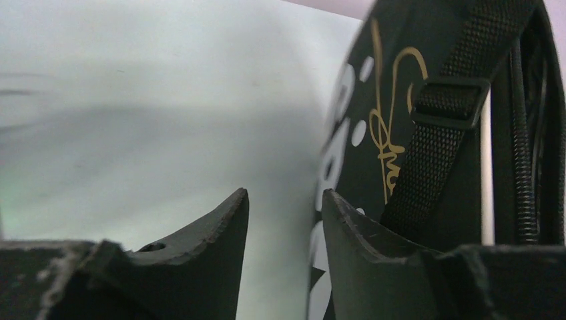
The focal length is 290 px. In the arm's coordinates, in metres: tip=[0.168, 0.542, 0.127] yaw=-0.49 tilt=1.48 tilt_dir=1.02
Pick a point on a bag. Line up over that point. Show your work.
Bag: at (446, 117)
Where the gripper would land: (213, 249)
Gap right in the picture ≈ 0.027 m
Gap up in the picture ≈ 0.007 m
Picture right, in the arm's axes = (cos(yaw), sin(yaw)) = (cos(-0.49), sin(-0.49)) = (0.882, -0.471)
Picture up, in the arm's axes = (-sin(yaw), cos(yaw)) = (0.471, 0.882)
Move = gap right × picture right + gap up × picture up = 0.027 × (0.882, -0.471) + 0.007 × (0.471, 0.882) = (0.027, -0.007) m
New position = tip + move = (0.168, 0.542) + (0.027, -0.007) = (0.195, 0.535) m
Length of the move = √(0.027² + (-0.007)²) = 0.028 m
Lined up already (within 0.02 m)? 0.028 ≥ 0.02, so no
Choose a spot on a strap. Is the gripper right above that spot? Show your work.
Strap: at (450, 99)
Where the gripper would land: (213, 249)
Gap right in the picture ≈ 0.026 m
Gap up in the picture ≈ 0.011 m
Picture right, in the arm's axes = (cos(yaw), sin(yaw)) = (cos(-0.49), sin(-0.49)) = (0.882, -0.471)
Picture up, in the arm's axes = (-sin(yaw), cos(yaw)) = (0.471, 0.882)
Move = gap right × picture right + gap up × picture up = 0.026 × (0.882, -0.471) + 0.011 × (0.471, 0.882) = (0.028, -0.003) m
New position = tip + move = (0.168, 0.542) + (0.028, -0.003) = (0.196, 0.539) m
Length of the move = √(0.028² + (-0.003)²) = 0.028 m
Lined up (within 0.02 m)? 0.028 ≥ 0.02, so no
